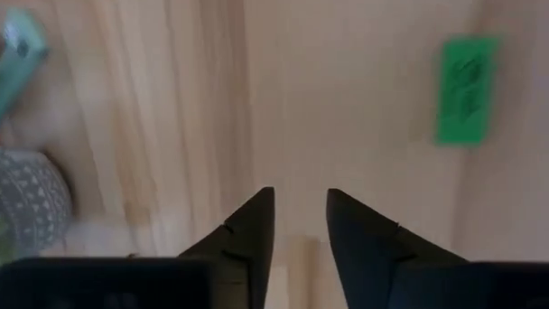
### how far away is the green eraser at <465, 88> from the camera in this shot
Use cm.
13.4 centimetres

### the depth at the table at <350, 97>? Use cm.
15.4 centimetres

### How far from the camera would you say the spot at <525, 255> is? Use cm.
14.8 centimetres

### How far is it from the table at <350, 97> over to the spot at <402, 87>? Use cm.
2.6 centimetres

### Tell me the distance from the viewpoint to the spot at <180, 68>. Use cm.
18.3 centimetres

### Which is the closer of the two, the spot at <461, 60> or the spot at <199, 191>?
the spot at <461, 60>

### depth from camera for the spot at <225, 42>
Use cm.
16.8 centimetres

